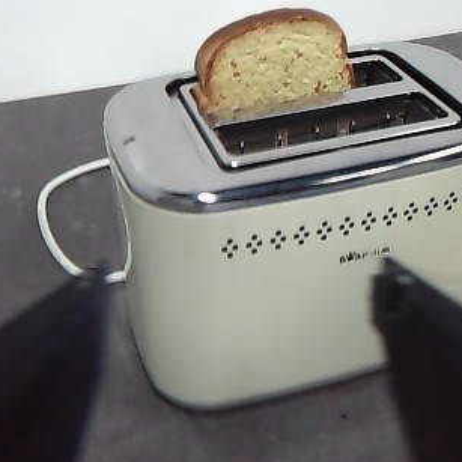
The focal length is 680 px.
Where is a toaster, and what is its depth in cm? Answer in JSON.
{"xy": [264, 218], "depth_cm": 35.5}
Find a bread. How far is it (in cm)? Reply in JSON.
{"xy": [283, 56], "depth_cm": 42.9}
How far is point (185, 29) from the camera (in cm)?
84.2
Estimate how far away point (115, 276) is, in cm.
54.8
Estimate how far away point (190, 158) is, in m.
0.37
